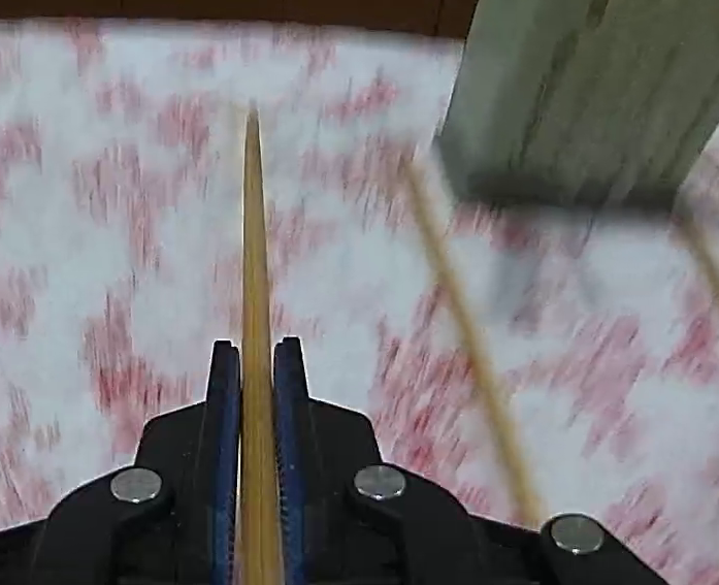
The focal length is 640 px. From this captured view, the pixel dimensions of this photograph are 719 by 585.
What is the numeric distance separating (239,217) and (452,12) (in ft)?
4.588

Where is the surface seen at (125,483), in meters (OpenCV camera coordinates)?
(-0.031, 0.027, 0.080)

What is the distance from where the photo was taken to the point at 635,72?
0.237m

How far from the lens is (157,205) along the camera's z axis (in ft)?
0.818

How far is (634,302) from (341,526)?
0.229 metres

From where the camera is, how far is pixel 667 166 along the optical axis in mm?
289

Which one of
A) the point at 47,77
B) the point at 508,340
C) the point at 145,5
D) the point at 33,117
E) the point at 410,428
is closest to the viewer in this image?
the point at 410,428

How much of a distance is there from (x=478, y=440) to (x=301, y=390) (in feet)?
0.397

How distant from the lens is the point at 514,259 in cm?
27.1

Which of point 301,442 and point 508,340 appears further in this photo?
point 508,340

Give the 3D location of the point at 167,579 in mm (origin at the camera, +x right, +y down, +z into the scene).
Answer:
(-21, 35, 68)

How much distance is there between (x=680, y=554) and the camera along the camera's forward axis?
194 mm

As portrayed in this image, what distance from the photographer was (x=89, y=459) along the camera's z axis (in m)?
0.178

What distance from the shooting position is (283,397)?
0.105 m

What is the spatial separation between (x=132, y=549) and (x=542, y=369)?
19.0 cm

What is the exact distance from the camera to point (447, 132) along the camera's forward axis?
299 mm

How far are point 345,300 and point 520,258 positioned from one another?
0.085 meters

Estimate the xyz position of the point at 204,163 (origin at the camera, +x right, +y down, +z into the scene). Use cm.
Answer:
(-6.8, -5.7, 27.1)

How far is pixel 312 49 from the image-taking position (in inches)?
13.68

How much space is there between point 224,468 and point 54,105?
0.843 ft

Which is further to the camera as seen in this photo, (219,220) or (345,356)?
(219,220)

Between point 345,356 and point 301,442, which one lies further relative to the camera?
point 345,356

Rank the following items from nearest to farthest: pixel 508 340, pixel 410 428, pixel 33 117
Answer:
pixel 410 428 < pixel 508 340 < pixel 33 117
